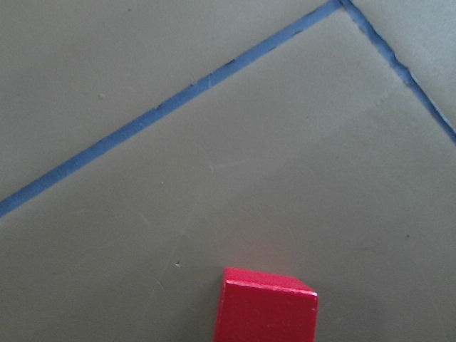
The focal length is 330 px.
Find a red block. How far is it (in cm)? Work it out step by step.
Location: (263, 306)
Edge pixels: (219, 304), (316, 316)
Span in pixels = √((316 - 219)² + (316 - 304)²) = 98 px
Actual span ≈ 5.0 cm
Depth = focal length × actual span / span in pixels = 330 × 5.0 / 98 = 16.8 cm
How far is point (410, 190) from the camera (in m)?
0.23
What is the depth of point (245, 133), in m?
0.24
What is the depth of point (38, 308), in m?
0.21
